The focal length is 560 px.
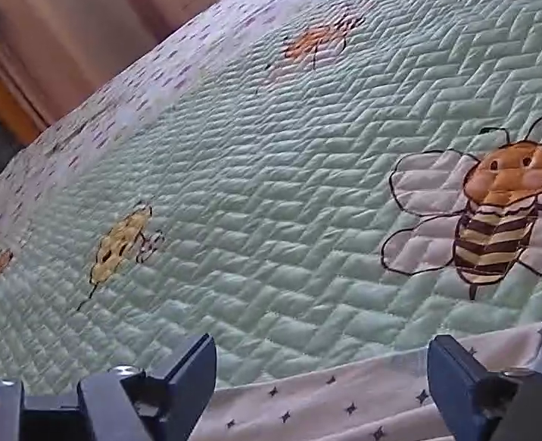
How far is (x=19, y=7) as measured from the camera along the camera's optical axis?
2.165 metres

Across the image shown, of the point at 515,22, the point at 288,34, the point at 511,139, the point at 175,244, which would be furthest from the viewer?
the point at 288,34

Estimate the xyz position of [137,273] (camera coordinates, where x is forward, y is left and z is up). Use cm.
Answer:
(42.0, 10.2, -4.0)

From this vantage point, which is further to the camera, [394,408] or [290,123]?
[290,123]

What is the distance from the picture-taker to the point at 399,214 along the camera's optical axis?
27.4 cm

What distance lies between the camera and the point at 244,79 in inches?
25.58

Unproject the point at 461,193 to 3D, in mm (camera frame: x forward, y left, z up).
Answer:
(255, -89, 13)

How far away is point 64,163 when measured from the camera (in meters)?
1.072

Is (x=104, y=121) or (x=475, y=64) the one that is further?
(x=104, y=121)

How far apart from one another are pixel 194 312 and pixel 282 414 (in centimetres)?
11.9

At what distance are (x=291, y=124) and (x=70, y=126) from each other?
3.707 ft

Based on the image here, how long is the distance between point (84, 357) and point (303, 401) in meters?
0.214

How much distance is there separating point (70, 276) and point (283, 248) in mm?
291

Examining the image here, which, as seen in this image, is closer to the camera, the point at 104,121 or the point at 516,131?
the point at 516,131

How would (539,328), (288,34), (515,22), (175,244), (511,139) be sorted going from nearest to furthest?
1. (539,328)
2. (511,139)
3. (515,22)
4. (175,244)
5. (288,34)

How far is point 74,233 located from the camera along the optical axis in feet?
2.035

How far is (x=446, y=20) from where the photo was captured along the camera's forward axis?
416 mm

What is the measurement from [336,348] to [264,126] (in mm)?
285

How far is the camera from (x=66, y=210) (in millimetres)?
751

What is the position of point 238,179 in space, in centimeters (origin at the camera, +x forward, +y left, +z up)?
(42.0, 2.5, 3.0)

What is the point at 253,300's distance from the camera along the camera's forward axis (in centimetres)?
30.0

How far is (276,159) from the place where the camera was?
40.9 centimetres

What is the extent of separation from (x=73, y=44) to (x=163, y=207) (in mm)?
2030
